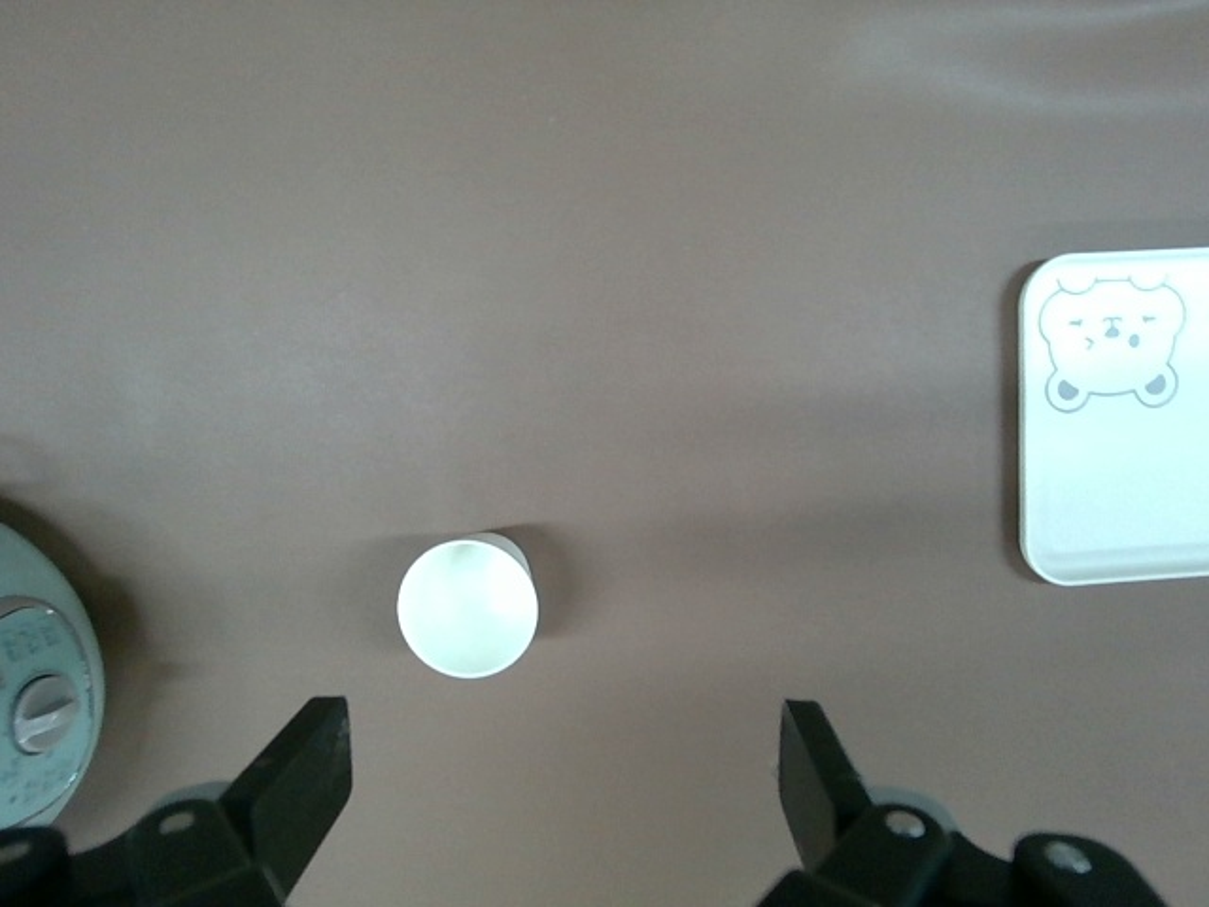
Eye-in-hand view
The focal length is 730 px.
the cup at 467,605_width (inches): 3.0
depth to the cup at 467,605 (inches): 16.0
